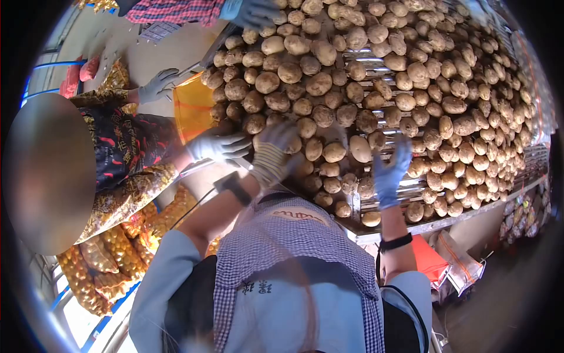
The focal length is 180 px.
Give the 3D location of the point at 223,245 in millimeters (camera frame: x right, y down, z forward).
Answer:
(-87, 92, 217)

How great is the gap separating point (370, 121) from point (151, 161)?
28.83 inches

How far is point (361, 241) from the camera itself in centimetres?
50.9

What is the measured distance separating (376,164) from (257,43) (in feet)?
1.658

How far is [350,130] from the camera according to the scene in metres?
0.467

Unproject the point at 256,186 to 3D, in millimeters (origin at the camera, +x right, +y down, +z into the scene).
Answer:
(-71, 23, 390)

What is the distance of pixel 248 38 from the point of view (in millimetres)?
401

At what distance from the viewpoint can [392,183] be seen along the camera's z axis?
1.181ft

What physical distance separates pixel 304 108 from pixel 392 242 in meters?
0.395

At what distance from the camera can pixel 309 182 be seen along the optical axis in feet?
1.646

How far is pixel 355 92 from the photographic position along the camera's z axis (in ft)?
1.323

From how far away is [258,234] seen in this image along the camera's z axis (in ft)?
0.717

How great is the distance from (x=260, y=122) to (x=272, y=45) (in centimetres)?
22.7

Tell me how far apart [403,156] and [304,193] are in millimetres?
288

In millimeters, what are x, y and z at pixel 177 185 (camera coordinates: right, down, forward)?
(-1017, 86, 1431)

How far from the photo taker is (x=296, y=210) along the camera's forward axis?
33.3cm

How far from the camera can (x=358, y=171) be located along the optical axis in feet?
1.656

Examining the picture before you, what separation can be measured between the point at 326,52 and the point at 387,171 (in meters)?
0.325
